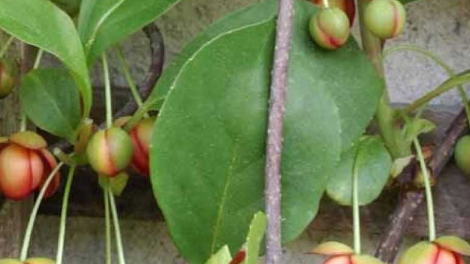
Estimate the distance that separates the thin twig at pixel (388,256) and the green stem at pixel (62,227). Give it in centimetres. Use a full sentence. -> Measured in 3D, the distance from the thin twig at pixel (388,256) to the green stem at pixel (62,227) is 7.7cm.
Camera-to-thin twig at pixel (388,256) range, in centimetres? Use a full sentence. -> The camera sees the thin twig at pixel (388,256) at a depth of 44.0cm.
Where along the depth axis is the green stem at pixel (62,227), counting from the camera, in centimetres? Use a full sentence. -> The range from the camera to the green stem at pixel (62,227) is 42.5cm.
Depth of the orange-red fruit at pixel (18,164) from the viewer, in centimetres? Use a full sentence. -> In this image, the depth of the orange-red fruit at pixel (18,164) is roughly 42.7cm.
